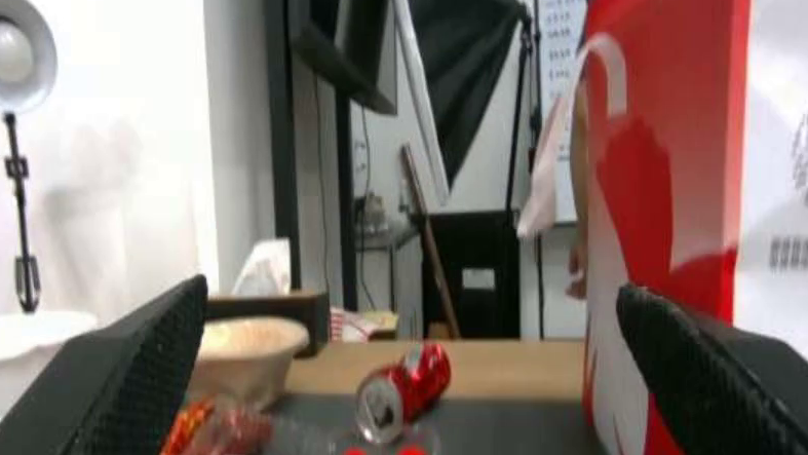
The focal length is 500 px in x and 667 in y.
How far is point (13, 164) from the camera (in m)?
0.848
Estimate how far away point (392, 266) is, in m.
1.945
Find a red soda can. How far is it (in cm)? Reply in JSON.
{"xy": [402, 389], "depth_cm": 51.4}
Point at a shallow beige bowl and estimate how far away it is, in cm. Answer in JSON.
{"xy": [244, 358], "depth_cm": 54.5}
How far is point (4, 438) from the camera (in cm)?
7.1
